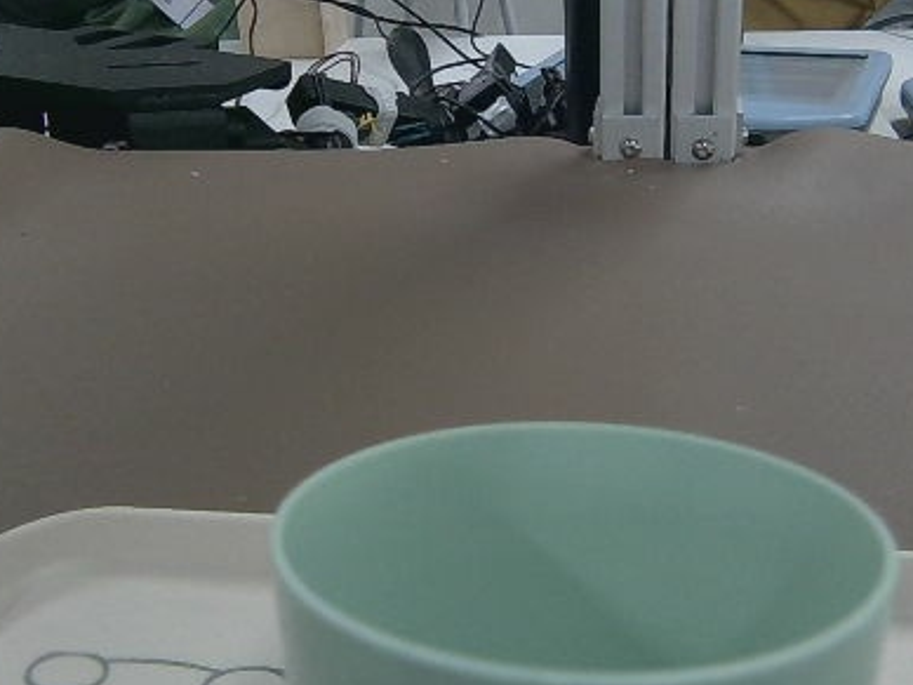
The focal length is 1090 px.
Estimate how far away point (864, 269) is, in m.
0.409
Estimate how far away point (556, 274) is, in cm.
41.7
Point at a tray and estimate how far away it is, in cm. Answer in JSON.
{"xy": [97, 648], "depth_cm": 24.8}
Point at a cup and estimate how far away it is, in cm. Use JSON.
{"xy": [525, 606], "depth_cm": 19.3}
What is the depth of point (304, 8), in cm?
115.4
